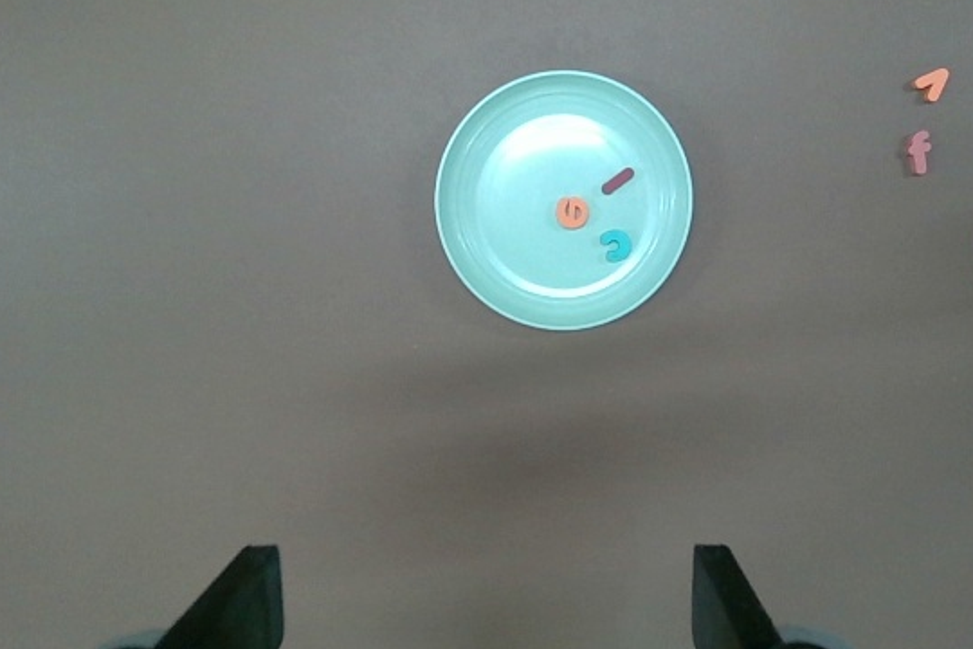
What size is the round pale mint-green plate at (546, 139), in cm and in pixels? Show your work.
Physical span: about 19.7 cm
Edge pixels: (563, 71), (563, 329)
Span in the image = 329 - 71 = 258 px
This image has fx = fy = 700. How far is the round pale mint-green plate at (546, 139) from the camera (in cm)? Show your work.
Depth = focal length * physical span / span in the image = 700 * 19.7 / 258 = 53.4 cm
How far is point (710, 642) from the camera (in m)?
0.134
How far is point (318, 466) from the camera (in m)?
0.598
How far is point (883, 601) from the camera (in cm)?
60.6
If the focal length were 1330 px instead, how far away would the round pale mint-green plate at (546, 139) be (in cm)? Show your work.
Depth = focal length * physical span / span in the image = 1330 * 19.7 / 258 = 101.6 cm
